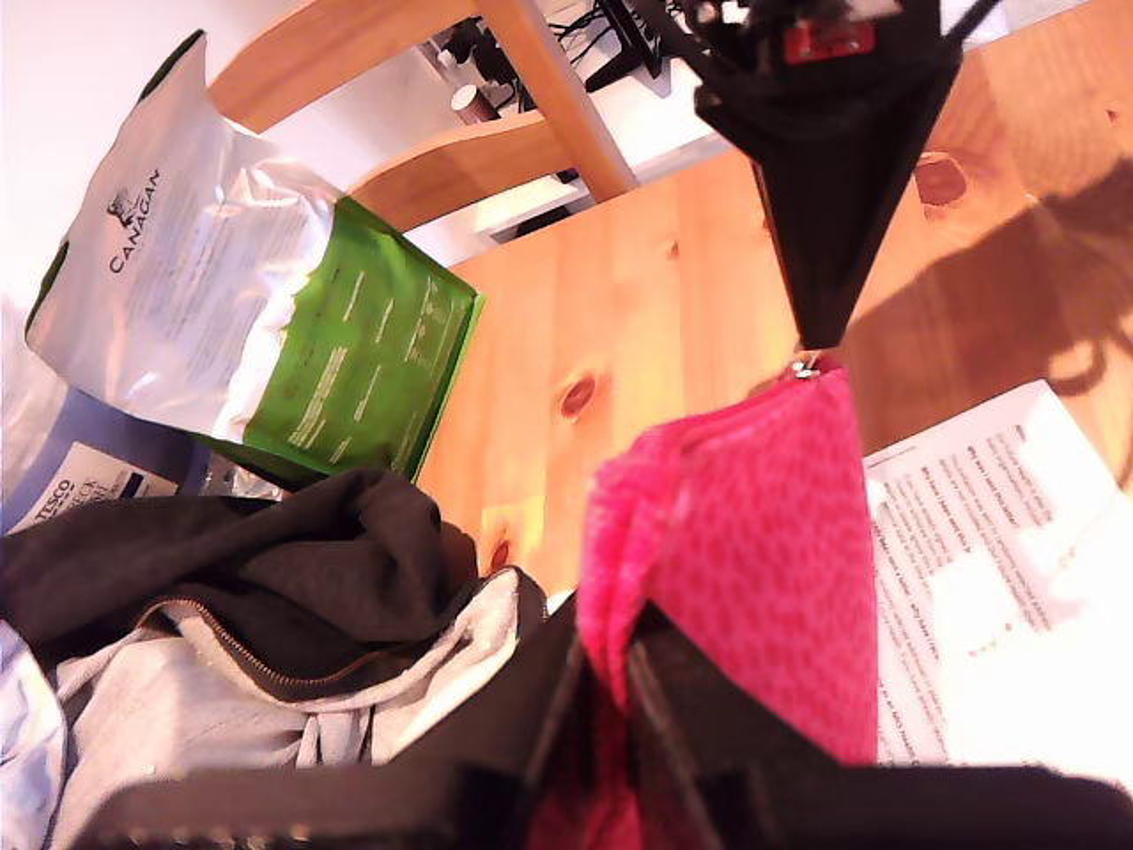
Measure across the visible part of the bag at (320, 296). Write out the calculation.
True size ≈ 24.4 cm
Edges: (88, 186), (459, 363)
Apparent size = √((459 - 88)² + (363 - 186)²) = 411 px
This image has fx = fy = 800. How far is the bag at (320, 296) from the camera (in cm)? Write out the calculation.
Distance from the camera = focal length · true size / apparent size = 800 · 24.4 / 411 = 47.5 cm
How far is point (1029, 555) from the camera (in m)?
0.33
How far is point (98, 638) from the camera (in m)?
0.44
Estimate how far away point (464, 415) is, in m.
0.55
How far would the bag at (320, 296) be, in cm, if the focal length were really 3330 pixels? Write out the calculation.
Distance from the camera = focal length · true size / apparent size = 3330 · 24.4 / 411 = 197.7 cm
